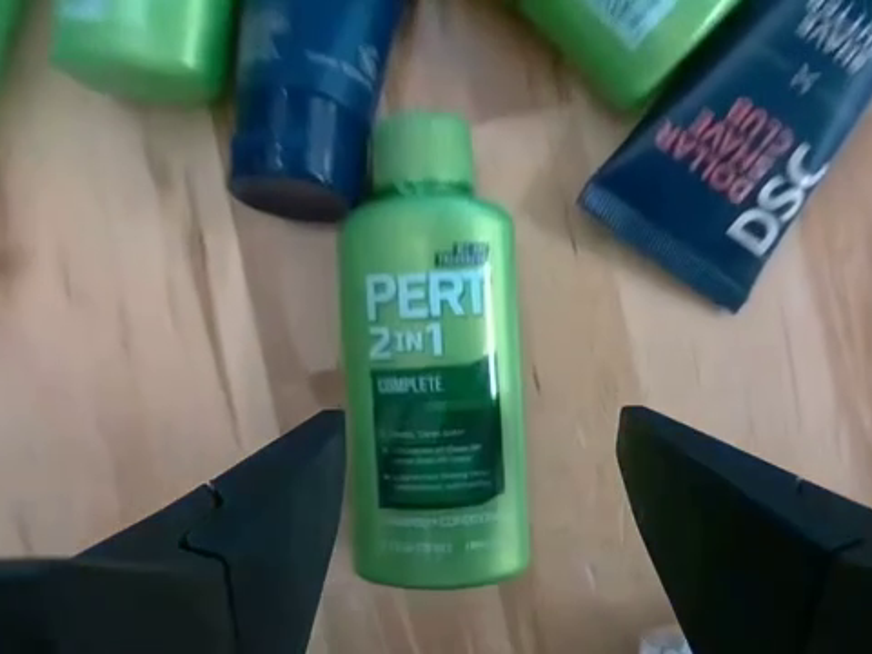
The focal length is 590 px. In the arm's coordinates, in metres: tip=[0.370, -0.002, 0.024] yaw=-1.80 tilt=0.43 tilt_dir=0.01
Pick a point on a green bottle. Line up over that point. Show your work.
Green bottle: pixel (433, 346)
Going straight down, the gripper lands at: (493, 424)
Gap right in the image ≈ -0.011 m
Gap up in the image ≈ 0.016 m
Image right, in the arm's axes = (cos(yaw), sin(yaw)) = (cos(-1.80), sin(-1.80)) = (-0.227, -0.974)
Image up, in the arm's axes = (-sin(yaw), cos(yaw)) = (0.974, -0.227)
Move = gap right · image right + gap up · image up = -0.011 · (-0.227, -0.974) + 0.016 · (0.974, -0.227) = (0.018, 0.007) m
Goal = tip + move = (0.370, -0.002) + (0.018, 0.007) = (0.388, 0.005) m
Length of the move = √(0.018² + 0.007²) = 0.019 m
Lined up to begin with (within 0.02 m)? 0.019 < 0.02, so yes
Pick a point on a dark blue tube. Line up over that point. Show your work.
Dark blue tube: pixel (306, 100)
Going straight down, the gripper lands at: (493, 424)
Gap right in the image ≈ -0.038 m
Gap up in the image ≈ 0.065 m
Image right, in the arm's axes = (cos(yaw), sin(yaw)) = (cos(-1.80), sin(-1.80)) = (-0.227, -0.974)
Image up, in the arm's axes = (-sin(yaw), cos(yaw)) = (0.974, -0.227)
Move = gap right · image right + gap up · image up = -0.038 · (-0.227, -0.974) + 0.065 · (0.974, -0.227) = (0.072, 0.022) m
Goal = tip + move = (0.370, -0.002) + (0.072, 0.022) = (0.442, 0.020) m
Length of the move = √(0.072² + 0.022²) = 0.075 m
Lined up to begin with (within 0.02 m)? 0.075 ≥ 0.02, so no
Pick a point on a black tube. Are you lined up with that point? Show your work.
Black tube: pixel (762, 135)
Going straight down, the gripper lands at: (493, 424)
Gap right in the image ≈ 0.056 m
Gap up in the image ≈ 0.060 m
Image right, in the arm's axes = (cos(yaw), sin(yaw)) = (cos(-1.80), sin(-1.80)) = (-0.227, -0.974)
Image up, in the arm's axes = (-sin(yaw), cos(yaw)) = (0.974, -0.227)
Move = gap right · image right + gap up · image up = 0.056 · (-0.227, -0.974) + 0.060 · (0.974, -0.227) = (0.046, -0.068) m
Goal = tip + move = (0.370, -0.002) + (0.046, -0.068) = (0.416, -0.070) m
Length of the move = √(0.046² + (-0.068)²) = 0.082 m
Lined up (within 0.02 m)? 0.082 ≥ 0.02, so no
